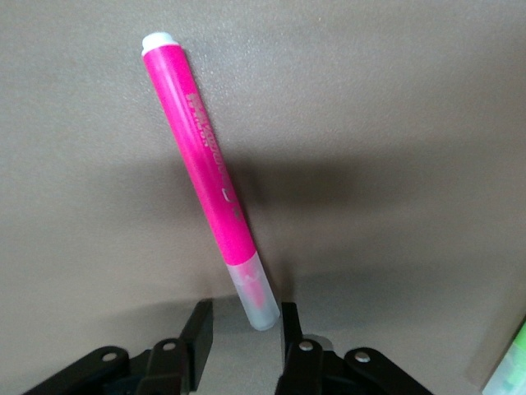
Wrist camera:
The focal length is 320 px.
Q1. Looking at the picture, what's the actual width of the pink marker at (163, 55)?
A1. 1.5 cm

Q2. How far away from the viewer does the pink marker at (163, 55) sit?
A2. 11.7 cm

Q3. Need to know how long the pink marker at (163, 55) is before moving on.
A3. 13.7 cm

